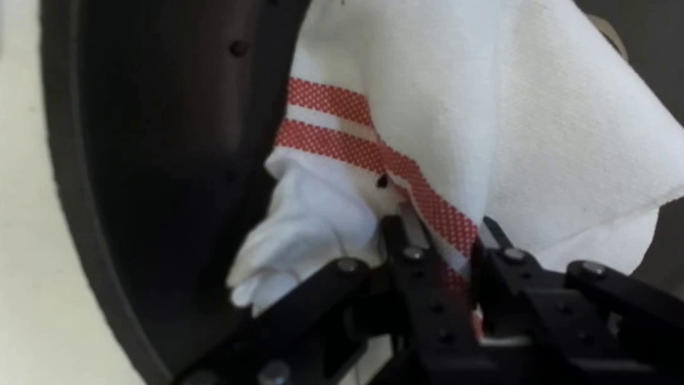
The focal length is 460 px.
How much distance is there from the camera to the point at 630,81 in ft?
0.442

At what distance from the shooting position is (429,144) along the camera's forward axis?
13.8 cm

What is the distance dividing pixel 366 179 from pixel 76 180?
0.278ft

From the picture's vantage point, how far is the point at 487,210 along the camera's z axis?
6.06 inches

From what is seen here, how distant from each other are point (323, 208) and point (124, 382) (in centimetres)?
11.4

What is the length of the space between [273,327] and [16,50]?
0.122 meters

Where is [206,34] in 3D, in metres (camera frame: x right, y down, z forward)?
(-0.041, -0.048, 0.139)

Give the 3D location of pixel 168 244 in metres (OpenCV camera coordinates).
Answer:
(-0.052, 0.015, 0.138)

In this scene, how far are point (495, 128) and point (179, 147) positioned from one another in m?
0.098

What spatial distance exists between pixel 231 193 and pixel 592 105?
0.390 ft

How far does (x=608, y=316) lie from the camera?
0.112 metres

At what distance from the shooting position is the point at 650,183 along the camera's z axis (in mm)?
136

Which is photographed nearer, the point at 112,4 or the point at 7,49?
the point at 112,4

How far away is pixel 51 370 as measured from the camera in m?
0.181

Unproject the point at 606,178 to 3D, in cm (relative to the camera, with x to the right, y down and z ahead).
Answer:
(8.2, -0.4, 14.0)

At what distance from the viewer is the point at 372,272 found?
12.3 cm

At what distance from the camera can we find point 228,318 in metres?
0.154

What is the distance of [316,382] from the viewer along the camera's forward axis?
105 millimetres

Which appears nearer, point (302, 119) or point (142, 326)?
point (142, 326)

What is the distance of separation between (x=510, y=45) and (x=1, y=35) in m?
0.157

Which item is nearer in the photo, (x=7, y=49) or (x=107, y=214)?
(x=107, y=214)
